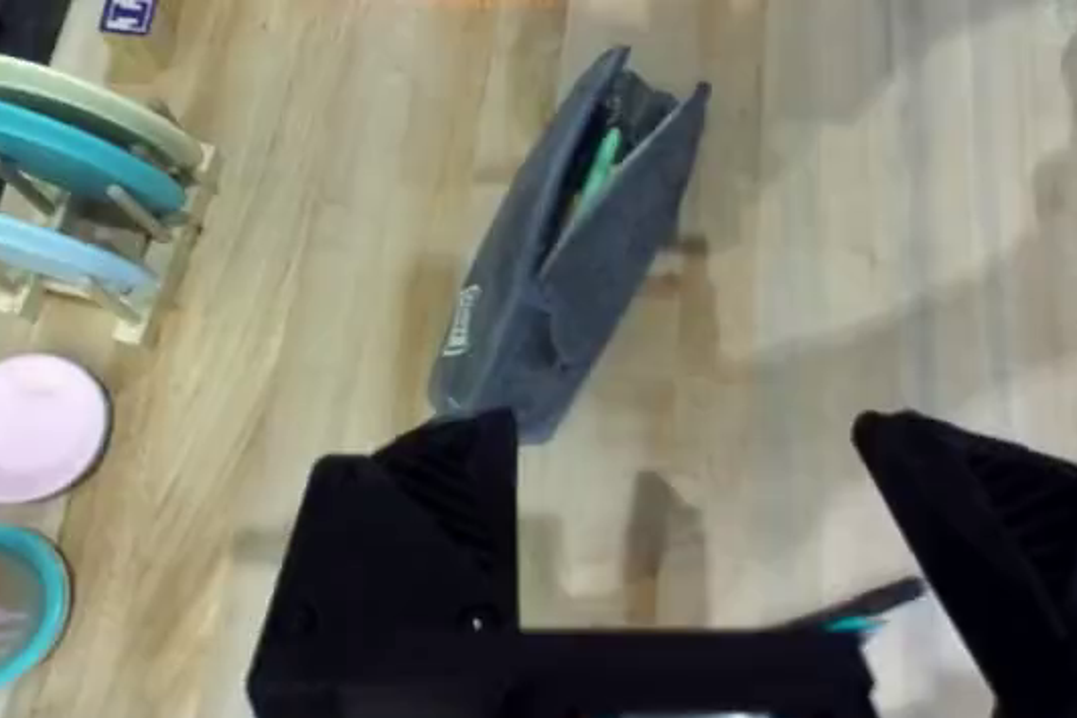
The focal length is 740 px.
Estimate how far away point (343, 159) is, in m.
0.455
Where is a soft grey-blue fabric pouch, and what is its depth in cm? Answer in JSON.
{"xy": [562, 256], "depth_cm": 34.6}
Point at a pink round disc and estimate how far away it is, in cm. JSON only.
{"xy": [27, 426], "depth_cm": 38.9}
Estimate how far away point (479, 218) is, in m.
0.451
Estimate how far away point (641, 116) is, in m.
0.445
